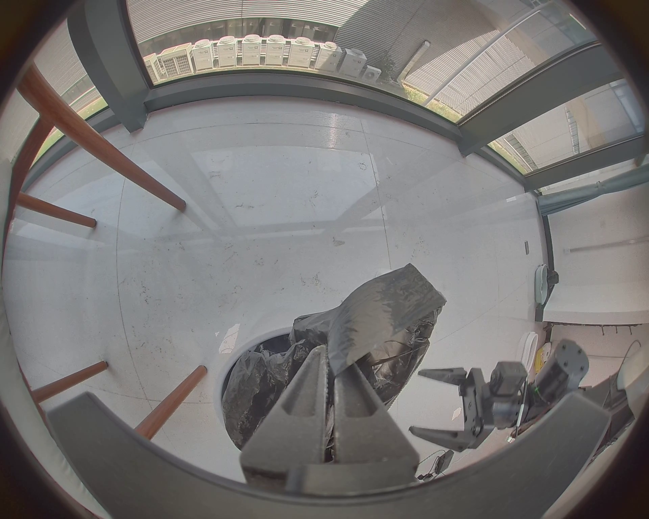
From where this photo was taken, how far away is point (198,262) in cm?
35.6
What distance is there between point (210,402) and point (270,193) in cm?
57.1
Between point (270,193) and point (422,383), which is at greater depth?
point (422,383)
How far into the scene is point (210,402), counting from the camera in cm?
32.9
